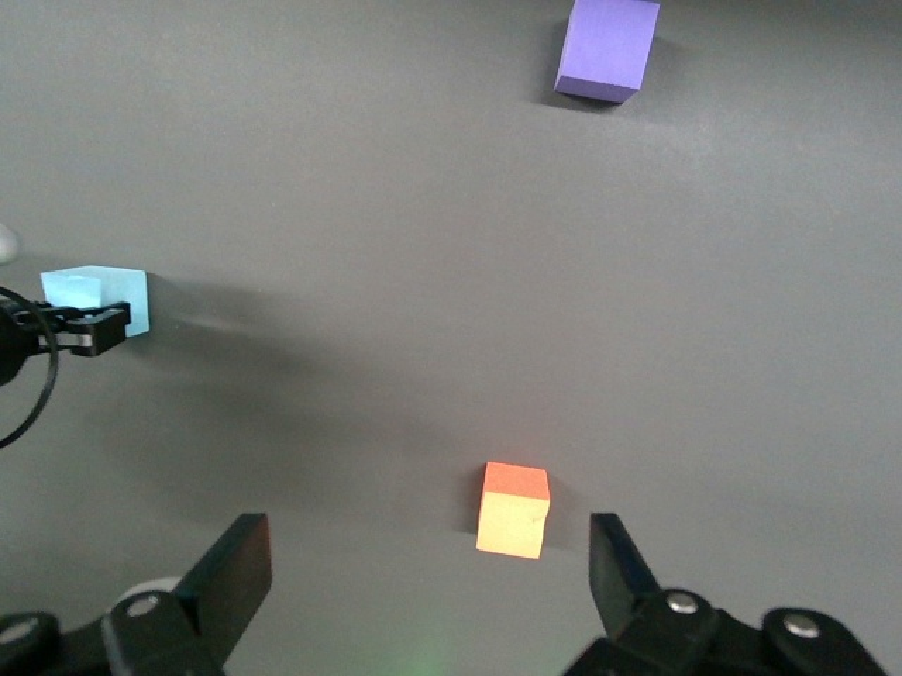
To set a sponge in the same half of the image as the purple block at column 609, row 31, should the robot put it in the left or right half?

right

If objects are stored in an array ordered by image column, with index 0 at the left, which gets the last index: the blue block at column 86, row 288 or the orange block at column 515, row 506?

the orange block

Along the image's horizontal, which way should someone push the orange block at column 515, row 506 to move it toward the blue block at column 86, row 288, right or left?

left

